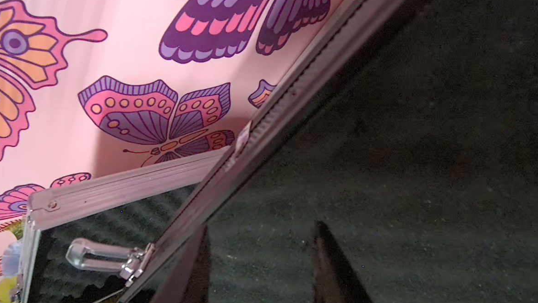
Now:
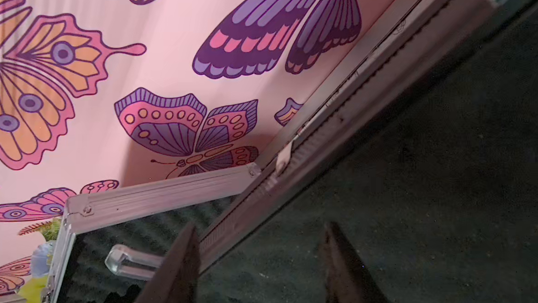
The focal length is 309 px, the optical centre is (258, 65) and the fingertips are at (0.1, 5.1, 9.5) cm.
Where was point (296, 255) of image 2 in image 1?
[262, 234]
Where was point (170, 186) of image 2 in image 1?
[141, 175]
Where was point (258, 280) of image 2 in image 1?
[227, 261]
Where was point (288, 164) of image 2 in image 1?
[246, 144]
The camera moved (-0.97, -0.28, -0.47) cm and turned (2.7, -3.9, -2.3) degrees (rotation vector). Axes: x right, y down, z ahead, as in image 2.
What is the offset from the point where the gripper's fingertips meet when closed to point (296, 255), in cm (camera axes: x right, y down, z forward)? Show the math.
Match in image 1: (262, 234)
Lens distortion: small
With the camera's turn undone = (262, 234) rotated by (-2.7, 3.9, 2.3) degrees = (276, 254)
Shift in x = 276 - 296 = -20 px
Pixels from centre = 276 - 258 = 18 px
Depth = (focal length * move right - pixels from centre * move ahead) / shift = (309 * (-0.97) - 18 * (-0.47)) / (-20) = (-299.73 - (-8.46)) / (-20) = -291.27 / (-20) = 14.6 cm
Right of the camera ~ 1.8 cm
Down from the camera ~ 8.4 cm
Offset = (right, down, depth) - fingertips = (1.8, 8.4, 14.6) - (0.1, 5.1, 9.5) = (1.7, 3.3, 5.1) cm
Would closing now pinch that exact spot? no
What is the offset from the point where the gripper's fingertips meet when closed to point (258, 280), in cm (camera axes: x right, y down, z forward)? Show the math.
Match in image 1: (227, 261)
Lens distortion: small
With the camera's turn undone = (227, 261) rotated by (-2.7, 3.9, 2.3) degrees = (239, 280)
Shift in x = 239 - 258 = -19 px
Pixels from centre = 239 - 258 = -19 px
Depth = (focal length * move right - pixels from centre * move ahead) / shift = (309 * (-0.97) - (-19) * (-0.47)) / (-19) = (-299.73 - 8.93) / (-19) = -308.66 / (-19) = 16.2 cm
Right of the camera ~ 0.0 cm
Down from the camera ~ 10.5 cm
Offset = (right, down, depth) - fingertips = (0.0, 10.5, 16.2) - (0.1, 5.1, 9.5) = (-0.1, 5.4, 6.7) cm
Would closing now pinch that exact spot? no
